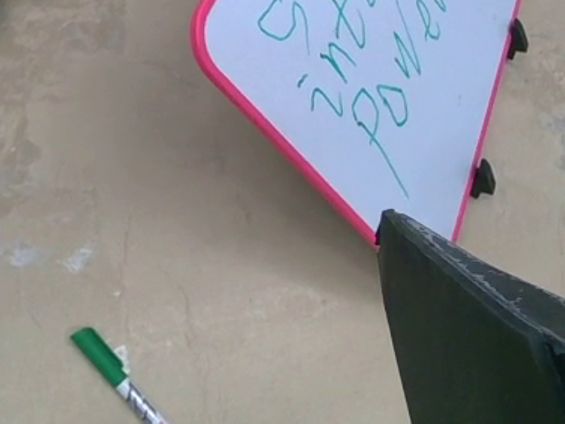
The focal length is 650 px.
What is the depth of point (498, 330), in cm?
8.5
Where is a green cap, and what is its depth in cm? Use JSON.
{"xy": [86, 339], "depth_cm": 40.1}
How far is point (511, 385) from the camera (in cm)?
8.1
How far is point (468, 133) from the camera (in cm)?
49.6
